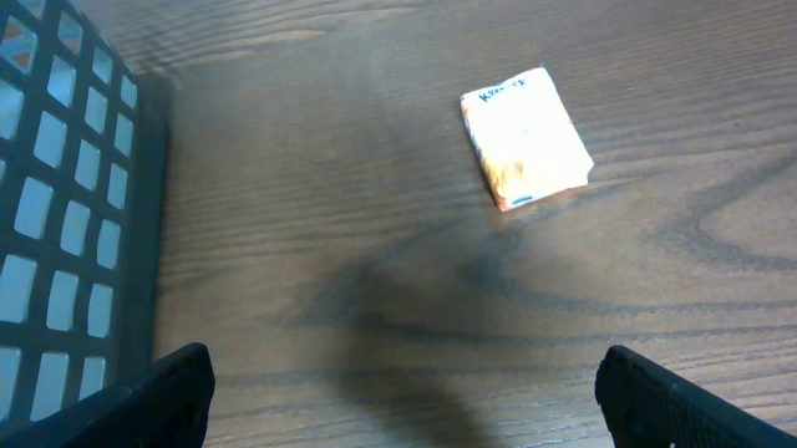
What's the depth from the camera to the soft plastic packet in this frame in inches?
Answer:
about 8.8 inches
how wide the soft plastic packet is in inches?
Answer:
about 2.1 inches
